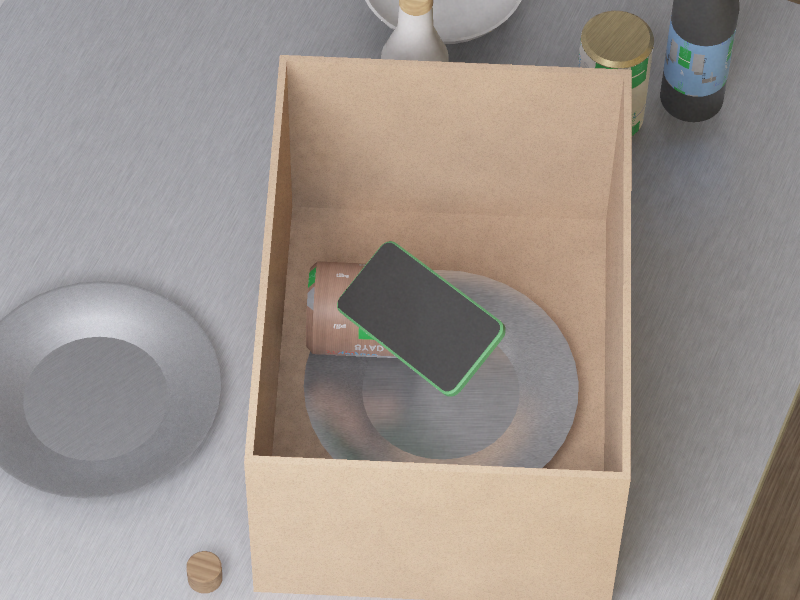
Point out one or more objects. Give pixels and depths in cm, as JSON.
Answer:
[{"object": "plate", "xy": [102, 389], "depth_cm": 248.8}, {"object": "cylinder", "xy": [204, 572], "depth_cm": 237.0}]

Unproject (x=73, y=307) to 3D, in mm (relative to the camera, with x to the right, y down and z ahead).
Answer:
(-290, 7, 2522)

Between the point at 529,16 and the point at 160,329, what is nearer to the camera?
the point at 160,329

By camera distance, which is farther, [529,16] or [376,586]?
[529,16]

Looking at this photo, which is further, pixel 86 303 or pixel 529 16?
pixel 529 16

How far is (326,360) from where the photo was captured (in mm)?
2493

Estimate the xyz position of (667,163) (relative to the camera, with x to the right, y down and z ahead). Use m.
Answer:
(0.248, -0.127, 2.632)

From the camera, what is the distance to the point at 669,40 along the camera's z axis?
259.4 cm

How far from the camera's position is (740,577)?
3417 millimetres

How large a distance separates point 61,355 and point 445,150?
385 millimetres

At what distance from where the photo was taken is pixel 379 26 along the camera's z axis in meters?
2.72

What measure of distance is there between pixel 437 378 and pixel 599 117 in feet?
0.95

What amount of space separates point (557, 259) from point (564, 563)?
356 mm

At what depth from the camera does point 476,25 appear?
8.891 ft

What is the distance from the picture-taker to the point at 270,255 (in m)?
2.31

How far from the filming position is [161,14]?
272.2 centimetres

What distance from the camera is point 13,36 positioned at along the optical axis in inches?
106.53

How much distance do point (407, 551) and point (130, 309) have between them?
378 millimetres
